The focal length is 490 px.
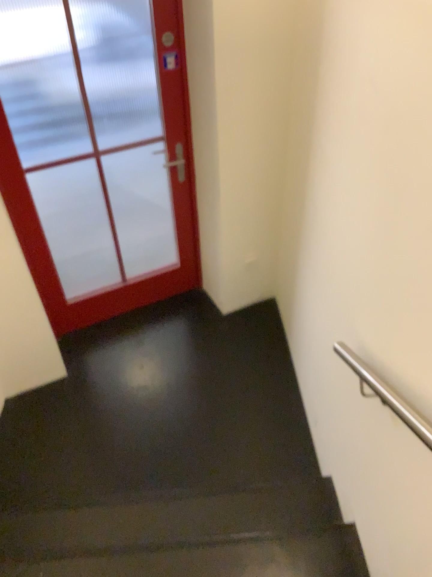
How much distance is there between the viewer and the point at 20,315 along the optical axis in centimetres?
246

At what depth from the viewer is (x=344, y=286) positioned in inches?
67.5

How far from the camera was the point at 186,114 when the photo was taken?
258cm

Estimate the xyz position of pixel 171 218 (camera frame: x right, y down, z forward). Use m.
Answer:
(-0.34, -0.50, 3.59)

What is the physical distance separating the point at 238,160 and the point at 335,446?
145cm

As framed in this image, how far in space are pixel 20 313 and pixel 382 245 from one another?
1849mm

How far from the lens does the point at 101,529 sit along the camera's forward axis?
196cm

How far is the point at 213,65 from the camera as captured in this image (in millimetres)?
2139

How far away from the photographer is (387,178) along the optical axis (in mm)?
1268

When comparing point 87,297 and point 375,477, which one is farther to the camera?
point 87,297

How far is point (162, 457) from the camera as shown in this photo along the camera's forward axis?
8.03 feet

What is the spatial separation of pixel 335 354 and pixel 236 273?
1234 mm

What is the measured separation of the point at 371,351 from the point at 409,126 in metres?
0.68

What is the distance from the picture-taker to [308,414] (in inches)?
98.4

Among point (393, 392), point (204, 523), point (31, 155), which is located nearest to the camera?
point (393, 392)

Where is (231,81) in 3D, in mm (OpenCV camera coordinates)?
(68, -939, 2223)

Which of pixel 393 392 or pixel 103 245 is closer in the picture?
pixel 393 392

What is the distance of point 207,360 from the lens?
2922 mm

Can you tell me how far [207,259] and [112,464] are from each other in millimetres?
1278

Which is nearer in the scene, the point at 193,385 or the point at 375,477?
the point at 375,477

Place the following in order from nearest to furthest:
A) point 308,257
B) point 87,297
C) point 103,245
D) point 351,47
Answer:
point 351,47
point 308,257
point 87,297
point 103,245

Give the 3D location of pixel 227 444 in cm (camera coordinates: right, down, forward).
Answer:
(5, 81, 250)

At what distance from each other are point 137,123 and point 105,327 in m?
1.28
